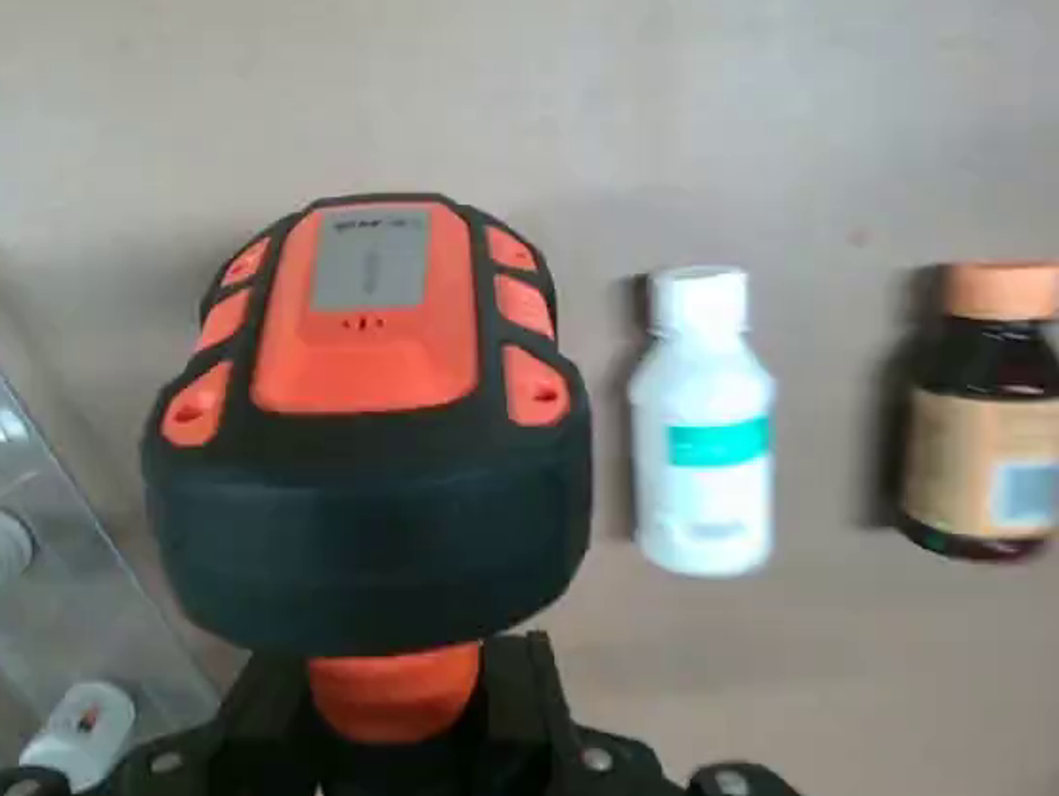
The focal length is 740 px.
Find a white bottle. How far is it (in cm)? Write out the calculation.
Position in the image: (700, 393)
Edge pixels: (633, 421), (771, 421)
Size in the image = 771 − 633 = 138 px
True size ≈ 4.3 cm
Depth = focal length × true size ÷ size in the image = 740 × 4.3 ÷ 138 = 23.1 cm
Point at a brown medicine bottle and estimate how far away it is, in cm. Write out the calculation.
Position in the image: (979, 485)
Edge pixels: (979, 265), (979, 559)
Size in the image = 559 − 265 = 294 px
True size ≈ 9.8 cm
Depth = focal length × true size ÷ size in the image = 740 × 9.8 ÷ 294 = 24.7 cm
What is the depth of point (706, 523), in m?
0.24
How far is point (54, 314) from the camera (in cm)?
25.4
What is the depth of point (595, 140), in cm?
23.9
